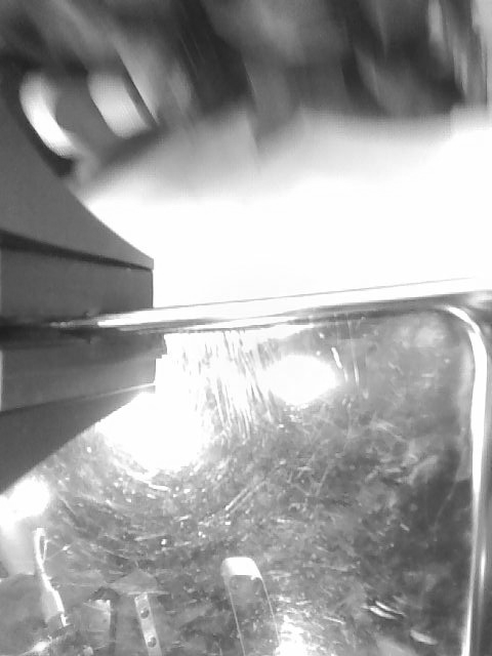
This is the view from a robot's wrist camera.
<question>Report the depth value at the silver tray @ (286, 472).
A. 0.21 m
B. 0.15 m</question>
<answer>A.</answer>
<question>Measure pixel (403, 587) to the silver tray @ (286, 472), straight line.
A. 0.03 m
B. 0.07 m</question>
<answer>B.</answer>
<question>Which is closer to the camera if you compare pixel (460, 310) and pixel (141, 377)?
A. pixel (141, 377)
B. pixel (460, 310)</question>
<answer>A.</answer>
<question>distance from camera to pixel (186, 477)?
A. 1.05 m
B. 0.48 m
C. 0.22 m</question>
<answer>C.</answer>
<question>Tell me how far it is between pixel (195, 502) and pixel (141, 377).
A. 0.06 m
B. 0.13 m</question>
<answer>B.</answer>
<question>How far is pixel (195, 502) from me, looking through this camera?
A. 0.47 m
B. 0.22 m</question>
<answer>B.</answer>
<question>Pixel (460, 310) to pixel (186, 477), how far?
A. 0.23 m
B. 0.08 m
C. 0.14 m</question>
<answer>C.</answer>
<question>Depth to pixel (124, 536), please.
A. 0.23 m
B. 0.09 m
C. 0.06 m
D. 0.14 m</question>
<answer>A.</answer>
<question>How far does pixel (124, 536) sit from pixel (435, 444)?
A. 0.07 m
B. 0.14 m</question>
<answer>B.</answer>
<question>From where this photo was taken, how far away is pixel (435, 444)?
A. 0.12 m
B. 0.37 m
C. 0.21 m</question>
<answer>C.</answer>
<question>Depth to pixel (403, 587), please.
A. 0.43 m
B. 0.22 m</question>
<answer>B.</answer>
